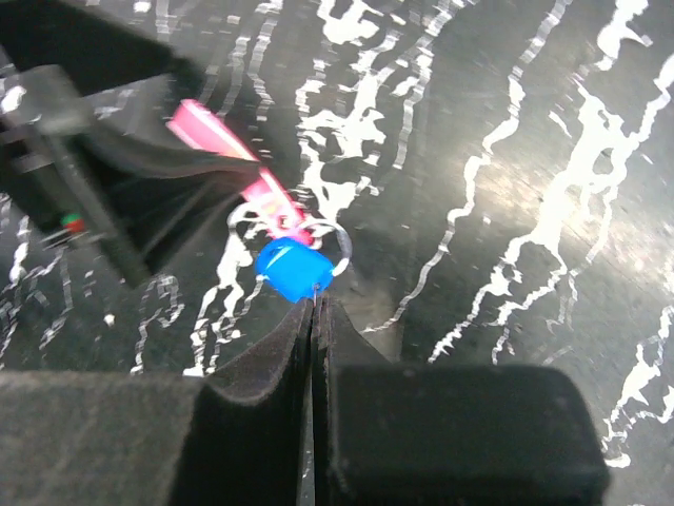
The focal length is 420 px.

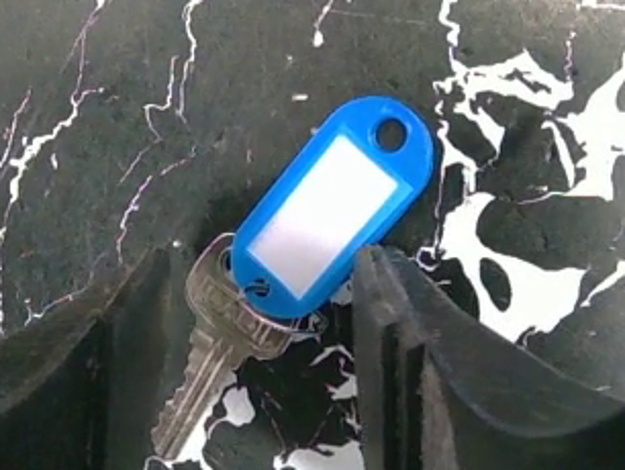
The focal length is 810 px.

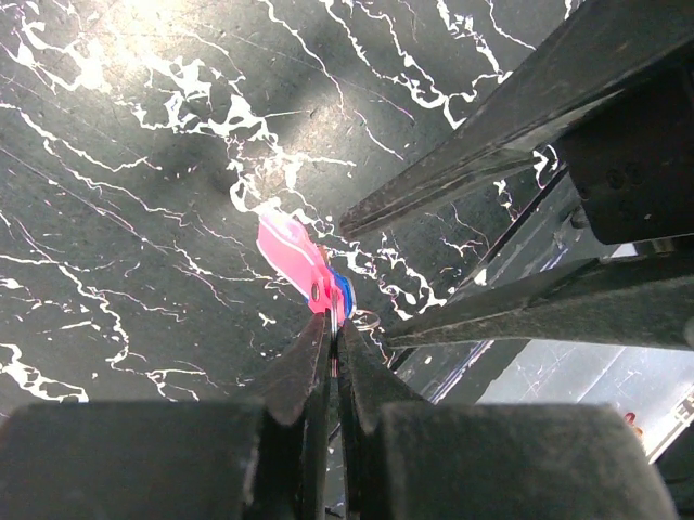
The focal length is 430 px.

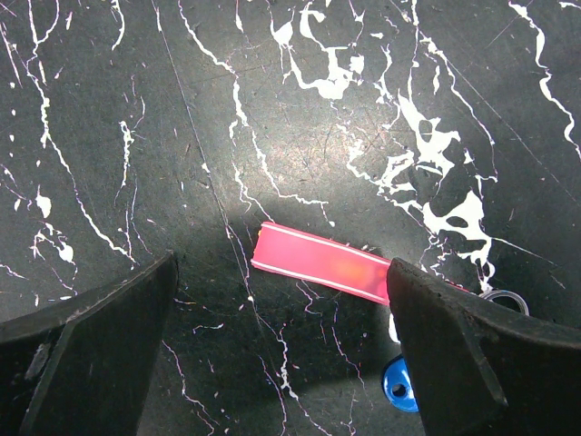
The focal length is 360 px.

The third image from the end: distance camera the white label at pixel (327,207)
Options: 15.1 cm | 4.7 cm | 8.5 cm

15.1 cm

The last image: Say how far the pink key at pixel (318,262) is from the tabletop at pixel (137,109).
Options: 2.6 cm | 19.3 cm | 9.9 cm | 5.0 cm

9.9 cm

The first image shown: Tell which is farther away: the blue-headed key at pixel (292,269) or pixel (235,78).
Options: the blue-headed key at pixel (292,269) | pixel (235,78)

pixel (235,78)

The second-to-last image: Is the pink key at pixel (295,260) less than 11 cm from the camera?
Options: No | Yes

No

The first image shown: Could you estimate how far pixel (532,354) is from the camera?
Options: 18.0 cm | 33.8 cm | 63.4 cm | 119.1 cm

18.0 cm

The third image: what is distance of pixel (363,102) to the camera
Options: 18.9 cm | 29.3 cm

29.3 cm

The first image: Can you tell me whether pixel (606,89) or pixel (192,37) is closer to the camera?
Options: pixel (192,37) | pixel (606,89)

pixel (606,89)

